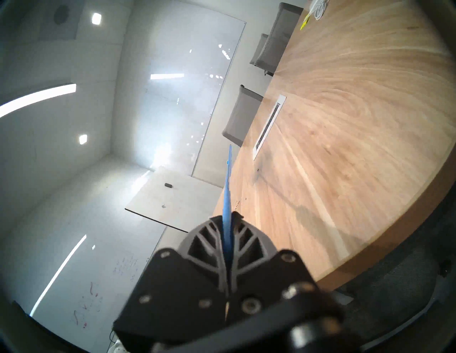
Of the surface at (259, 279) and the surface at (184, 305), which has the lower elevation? The surface at (259, 279)
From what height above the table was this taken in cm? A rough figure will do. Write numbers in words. Fourteen centimetres
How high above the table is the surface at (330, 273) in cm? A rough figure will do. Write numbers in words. Zero centimetres
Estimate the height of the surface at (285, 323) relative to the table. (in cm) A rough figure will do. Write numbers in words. Ten centimetres
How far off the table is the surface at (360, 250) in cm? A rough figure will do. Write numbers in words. Zero centimetres
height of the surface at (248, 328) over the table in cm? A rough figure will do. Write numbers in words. Eleven centimetres
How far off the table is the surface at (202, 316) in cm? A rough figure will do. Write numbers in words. Twelve centimetres
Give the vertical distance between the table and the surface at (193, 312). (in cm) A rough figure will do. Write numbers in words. Twelve centimetres
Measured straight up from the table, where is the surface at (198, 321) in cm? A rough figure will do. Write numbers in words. Twelve centimetres
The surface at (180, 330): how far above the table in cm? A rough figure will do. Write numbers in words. Thirteen centimetres
